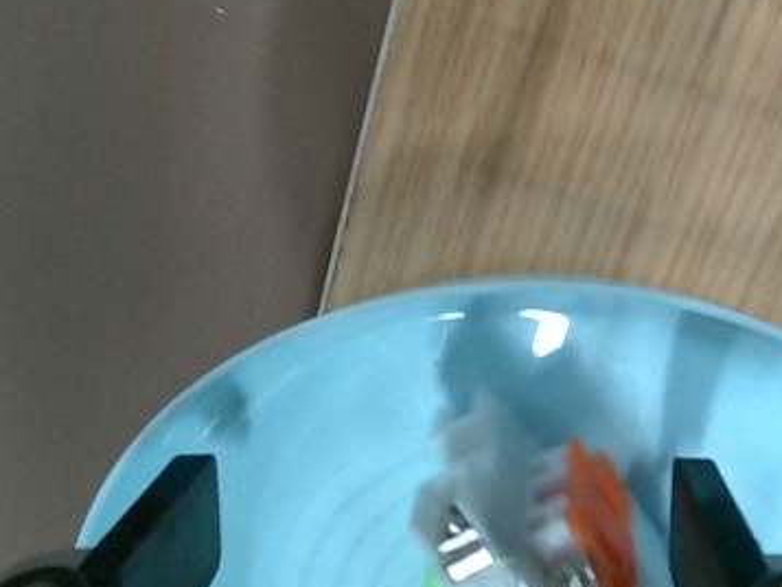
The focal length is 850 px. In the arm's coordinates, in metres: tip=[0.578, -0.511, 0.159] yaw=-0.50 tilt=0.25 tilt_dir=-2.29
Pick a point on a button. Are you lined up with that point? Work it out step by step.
Button: at (522, 568)
Going straight down, the gripper lands at: (444, 512)
Gap right in the picture ≈ 0.016 m
Gap up in the picture ≈ 0.006 m (measured parallel to the ground, though from here the point appears below the landing spot)
Picture right, in the arm's axes = (cos(yaw), sin(yaw)) = (cos(-0.50), sin(-0.50)) = (0.878, -0.479)
Picture up, in the arm's axes = (-sin(yaw), cos(yaw)) = (0.479, 0.878)
Move = gap right × picture right + gap up × picture up = 0.016 × (0.878, -0.479) + 0.006 × (0.479, 0.878) = (0.017, -0.002) m
Target = tip + move = (0.578, -0.511) + (0.017, -0.002) = (0.595, -0.513) m
Length of the move = √(0.017² + (-0.002)²) = 0.017 m
Lined up (within 0.02 m)? 0.017 < 0.02, so yes
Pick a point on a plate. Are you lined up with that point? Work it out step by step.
Plate: at (294, 423)
Going straight down, the gripper lands at: (444, 512)
Gap right in the picture ≈ -0.028 m
Gap up in the picture ≈ 0.019 m
Picture right, in the arm's axes = (cos(yaw), sin(yaw)) = (cos(-0.50), sin(-0.50)) = (0.878, -0.479)
Picture up, in the arm's axes = (-sin(yaw), cos(yaw)) = (0.479, 0.878)
Move = gap right × picture right + gap up × picture up = -0.028 × (0.878, -0.479) + 0.019 × (0.479, 0.878) = (-0.015, 0.030) m
Target = tip + move = (0.578, -0.511) + (-0.015, 0.030) = (0.563, -0.481) m
Length of the move = √((-0.015)² + 0.030²) = 0.034 m
Lined up (within 0.02 m)? 0.034 ≥ 0.02, so no
